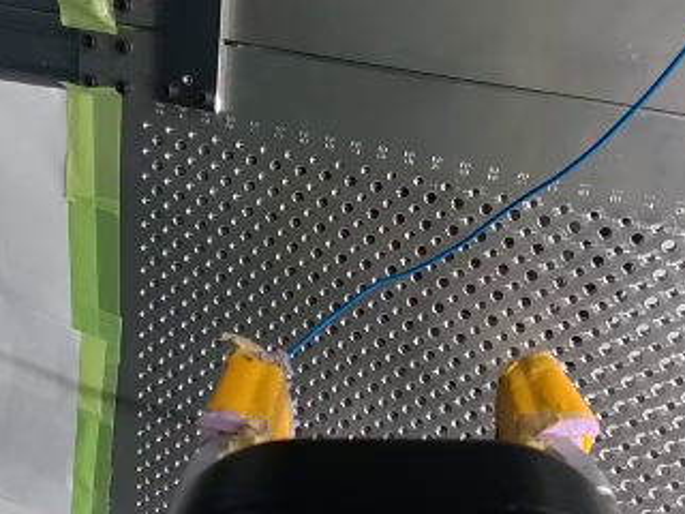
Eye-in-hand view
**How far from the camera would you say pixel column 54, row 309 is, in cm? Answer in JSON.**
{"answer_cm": 60.5}

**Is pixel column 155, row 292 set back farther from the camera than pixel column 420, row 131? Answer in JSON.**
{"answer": true}

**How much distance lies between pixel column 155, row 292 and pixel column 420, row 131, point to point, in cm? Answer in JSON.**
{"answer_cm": 26.7}

